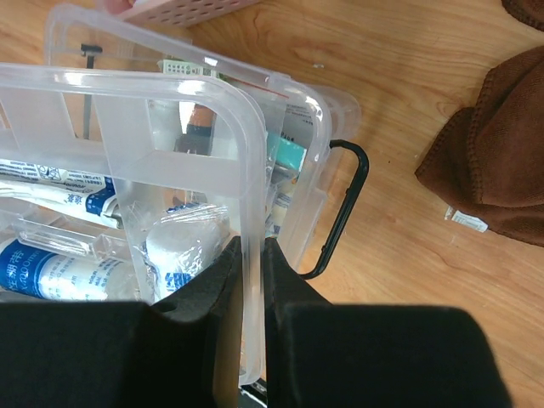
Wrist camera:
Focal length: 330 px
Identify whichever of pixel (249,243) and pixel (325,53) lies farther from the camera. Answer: Pixel (325,53).
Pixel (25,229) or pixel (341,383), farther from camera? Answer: Pixel (25,229).
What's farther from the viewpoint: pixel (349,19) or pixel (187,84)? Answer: Pixel (349,19).
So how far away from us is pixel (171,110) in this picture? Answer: About 128 mm.
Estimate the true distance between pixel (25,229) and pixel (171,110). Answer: About 112 mm.
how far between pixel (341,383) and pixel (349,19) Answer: About 282 mm.
